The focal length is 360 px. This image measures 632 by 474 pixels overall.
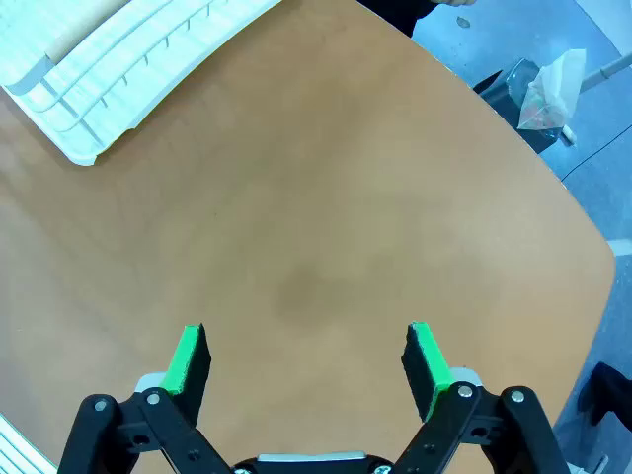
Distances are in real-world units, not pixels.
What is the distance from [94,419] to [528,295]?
39.5cm

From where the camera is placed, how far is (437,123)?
1.151ft

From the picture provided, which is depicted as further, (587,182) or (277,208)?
(587,182)

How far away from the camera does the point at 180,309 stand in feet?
0.939

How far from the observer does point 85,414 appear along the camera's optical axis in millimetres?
92

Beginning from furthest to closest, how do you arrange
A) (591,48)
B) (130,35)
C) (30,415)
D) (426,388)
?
(591,48) → (130,35) → (30,415) → (426,388)

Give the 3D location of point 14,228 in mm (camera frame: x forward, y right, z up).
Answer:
(266, -303, 15)

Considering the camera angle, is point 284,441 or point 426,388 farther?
point 284,441

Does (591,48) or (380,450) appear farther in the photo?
(591,48)

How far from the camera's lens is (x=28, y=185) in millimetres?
274

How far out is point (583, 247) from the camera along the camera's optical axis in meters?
0.367

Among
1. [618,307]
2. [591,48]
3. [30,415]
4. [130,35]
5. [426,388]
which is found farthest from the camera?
[591,48]

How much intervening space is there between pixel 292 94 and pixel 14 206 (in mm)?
310

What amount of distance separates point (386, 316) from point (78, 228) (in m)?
0.296

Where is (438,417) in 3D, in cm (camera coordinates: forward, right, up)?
(9.8, 3.8, -5.4)

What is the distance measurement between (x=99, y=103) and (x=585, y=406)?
1.957 meters

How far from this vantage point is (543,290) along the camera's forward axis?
0.347 m

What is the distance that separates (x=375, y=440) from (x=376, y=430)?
0.011 m

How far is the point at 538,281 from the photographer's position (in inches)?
13.64

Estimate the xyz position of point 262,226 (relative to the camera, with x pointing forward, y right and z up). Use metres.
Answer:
(0.307, -0.047, 0.015)

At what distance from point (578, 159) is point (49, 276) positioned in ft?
6.353

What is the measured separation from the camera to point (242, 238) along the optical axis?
30.3 cm

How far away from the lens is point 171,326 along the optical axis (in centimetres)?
28.3
